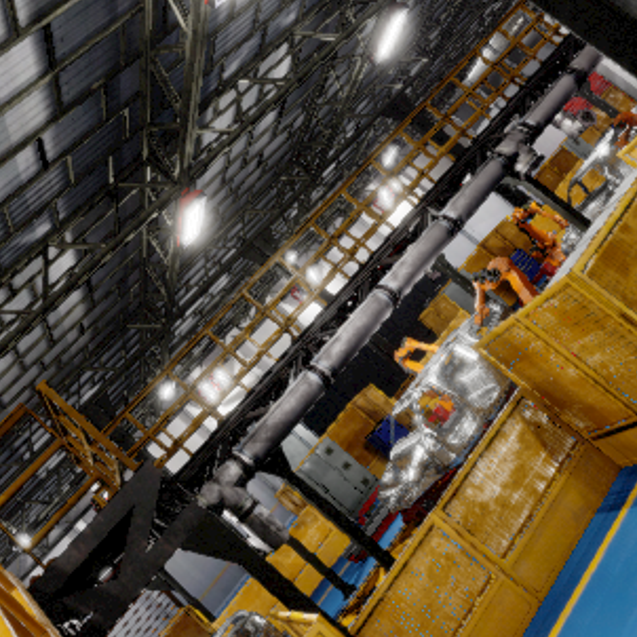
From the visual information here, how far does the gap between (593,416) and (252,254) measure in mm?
15363

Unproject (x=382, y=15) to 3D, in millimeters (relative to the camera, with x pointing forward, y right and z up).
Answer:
(17690, 1465, 7483)

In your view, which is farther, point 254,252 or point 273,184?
point 273,184

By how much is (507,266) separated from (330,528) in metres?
9.61

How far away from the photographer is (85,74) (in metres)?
10.3

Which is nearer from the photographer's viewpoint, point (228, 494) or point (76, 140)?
point (228, 494)

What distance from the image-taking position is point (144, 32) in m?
10.8

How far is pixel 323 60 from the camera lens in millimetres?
15800

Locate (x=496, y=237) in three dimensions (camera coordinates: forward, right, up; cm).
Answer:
(2483, 606, 274)

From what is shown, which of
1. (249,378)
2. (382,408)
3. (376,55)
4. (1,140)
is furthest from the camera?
(249,378)

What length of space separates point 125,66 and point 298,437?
2491cm

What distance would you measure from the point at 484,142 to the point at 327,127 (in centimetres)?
1115

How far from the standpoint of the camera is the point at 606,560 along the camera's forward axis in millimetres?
7147

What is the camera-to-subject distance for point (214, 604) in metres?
31.5

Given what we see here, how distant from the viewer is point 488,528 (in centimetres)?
773

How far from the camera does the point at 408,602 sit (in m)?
7.18

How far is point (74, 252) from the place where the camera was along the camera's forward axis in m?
14.1

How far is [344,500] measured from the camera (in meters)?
19.9

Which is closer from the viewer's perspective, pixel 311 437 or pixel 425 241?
pixel 425 241

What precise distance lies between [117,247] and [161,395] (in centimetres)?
1382

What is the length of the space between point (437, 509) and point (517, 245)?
1829 centimetres

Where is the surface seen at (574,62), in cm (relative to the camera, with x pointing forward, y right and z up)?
(1549, 530, 537)

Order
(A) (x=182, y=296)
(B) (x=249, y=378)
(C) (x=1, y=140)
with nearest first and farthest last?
(C) (x=1, y=140), (A) (x=182, y=296), (B) (x=249, y=378)
